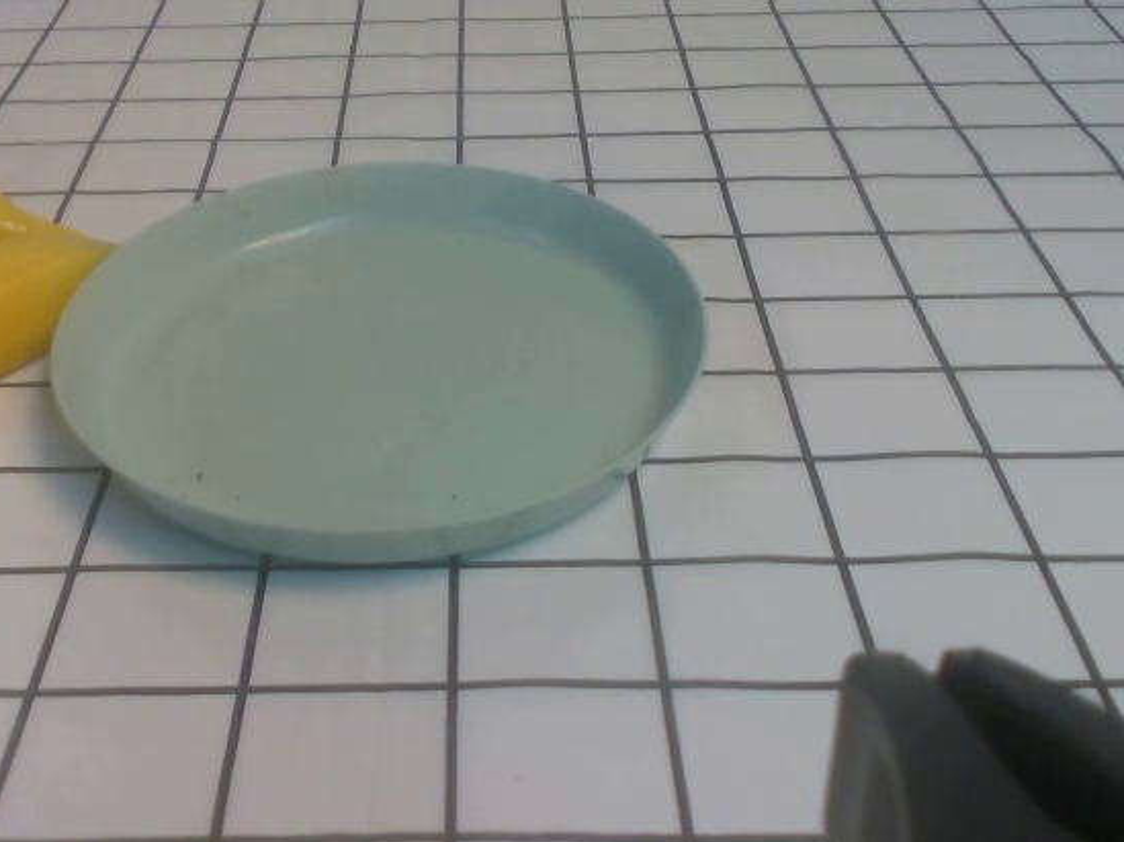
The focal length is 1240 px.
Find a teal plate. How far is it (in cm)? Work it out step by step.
Position in the image: (375, 363)
Edge pixels: (52, 363), (699, 363)
Size in the image = 699 − 52 = 647 px
Physical size ≈ 19.0 cm
Depth = focal length × physical size / size in the image = 1240 × 19.0 / 647 = 36.4 cm
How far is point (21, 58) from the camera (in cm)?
58.0
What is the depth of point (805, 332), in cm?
40.2
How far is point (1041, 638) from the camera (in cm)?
30.2
